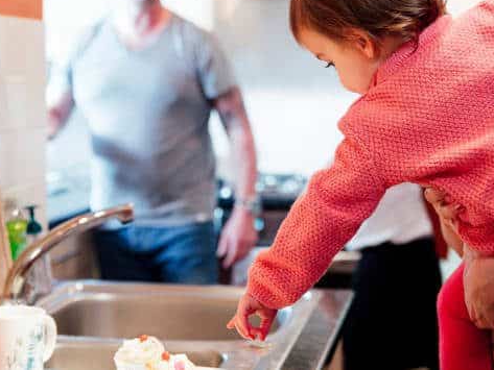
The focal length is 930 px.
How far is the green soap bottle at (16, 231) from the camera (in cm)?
183.3
